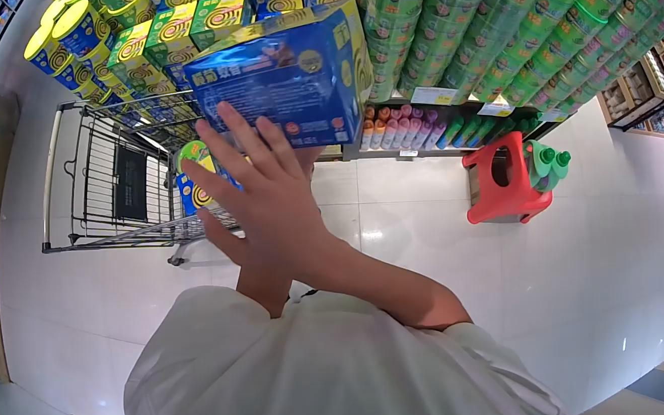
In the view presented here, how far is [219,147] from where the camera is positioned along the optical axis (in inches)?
9.97

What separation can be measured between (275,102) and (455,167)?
62.18 inches

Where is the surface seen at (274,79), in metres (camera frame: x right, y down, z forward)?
(-0.044, -0.099, 0.222)

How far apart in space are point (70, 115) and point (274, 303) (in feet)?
3.121

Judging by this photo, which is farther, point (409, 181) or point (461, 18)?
point (409, 181)

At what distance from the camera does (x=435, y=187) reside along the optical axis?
1.585 m

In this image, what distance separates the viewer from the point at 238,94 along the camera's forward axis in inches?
9.45

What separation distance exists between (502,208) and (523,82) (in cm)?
65.2

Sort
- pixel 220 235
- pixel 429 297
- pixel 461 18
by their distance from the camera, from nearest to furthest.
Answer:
pixel 220 235 → pixel 429 297 → pixel 461 18

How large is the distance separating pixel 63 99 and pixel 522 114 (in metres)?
1.880

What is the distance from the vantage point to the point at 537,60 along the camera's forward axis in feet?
2.417

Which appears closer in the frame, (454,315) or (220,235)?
(220,235)

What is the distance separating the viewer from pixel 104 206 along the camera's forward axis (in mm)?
801

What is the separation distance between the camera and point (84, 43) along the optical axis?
543 millimetres

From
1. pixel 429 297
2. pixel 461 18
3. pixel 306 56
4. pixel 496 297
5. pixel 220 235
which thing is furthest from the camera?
pixel 496 297

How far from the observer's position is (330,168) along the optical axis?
1.579 m

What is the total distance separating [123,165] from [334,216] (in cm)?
98.3

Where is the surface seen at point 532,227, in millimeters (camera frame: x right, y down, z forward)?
(1151, 110, 1513)

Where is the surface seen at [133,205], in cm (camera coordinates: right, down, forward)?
(-67.7, -0.8, 90.4)

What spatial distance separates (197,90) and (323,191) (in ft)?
4.223

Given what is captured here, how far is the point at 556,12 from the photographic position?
508mm

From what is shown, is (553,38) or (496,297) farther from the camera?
(496,297)

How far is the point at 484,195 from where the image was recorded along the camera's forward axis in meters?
1.343
